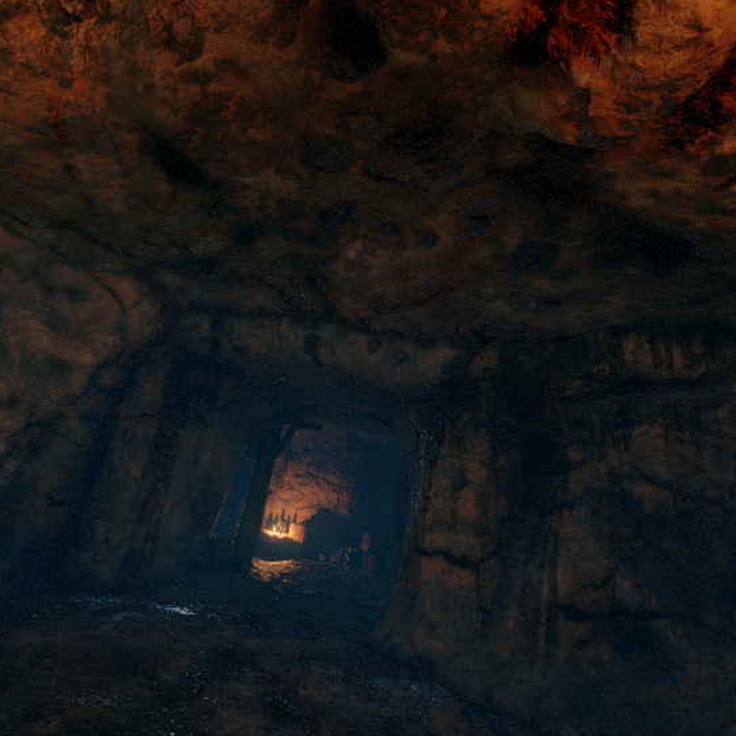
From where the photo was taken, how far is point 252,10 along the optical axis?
260 centimetres

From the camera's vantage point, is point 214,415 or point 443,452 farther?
point 214,415

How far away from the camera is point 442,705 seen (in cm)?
542

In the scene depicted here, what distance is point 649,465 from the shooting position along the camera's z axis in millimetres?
6997

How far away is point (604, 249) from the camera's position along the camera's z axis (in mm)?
4639

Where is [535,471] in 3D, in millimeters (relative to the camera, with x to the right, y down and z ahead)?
(2905, 1795, 7720)

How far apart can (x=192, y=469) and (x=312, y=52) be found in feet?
28.7

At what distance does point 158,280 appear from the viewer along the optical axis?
7.05m

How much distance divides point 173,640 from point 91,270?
5.38m

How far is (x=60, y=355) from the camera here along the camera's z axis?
7020mm

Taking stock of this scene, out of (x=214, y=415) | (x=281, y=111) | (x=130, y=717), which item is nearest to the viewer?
(x=281, y=111)

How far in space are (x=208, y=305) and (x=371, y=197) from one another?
4.92m

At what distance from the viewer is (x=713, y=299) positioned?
5162 mm

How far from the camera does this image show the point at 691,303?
536cm

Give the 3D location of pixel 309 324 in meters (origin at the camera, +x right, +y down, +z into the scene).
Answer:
(-1.13, -0.84, 8.08)

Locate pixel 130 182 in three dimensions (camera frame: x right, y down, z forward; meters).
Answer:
(-2.35, -1.83, 4.04)

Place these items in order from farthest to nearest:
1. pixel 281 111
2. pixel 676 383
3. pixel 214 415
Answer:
pixel 214 415
pixel 676 383
pixel 281 111

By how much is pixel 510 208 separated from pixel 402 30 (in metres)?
2.31

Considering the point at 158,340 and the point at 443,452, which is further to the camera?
the point at 158,340

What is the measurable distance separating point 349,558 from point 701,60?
15.0 m

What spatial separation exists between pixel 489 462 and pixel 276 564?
29.3ft

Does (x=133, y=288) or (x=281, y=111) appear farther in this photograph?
(x=133, y=288)

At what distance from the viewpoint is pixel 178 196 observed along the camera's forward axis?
4.30 metres
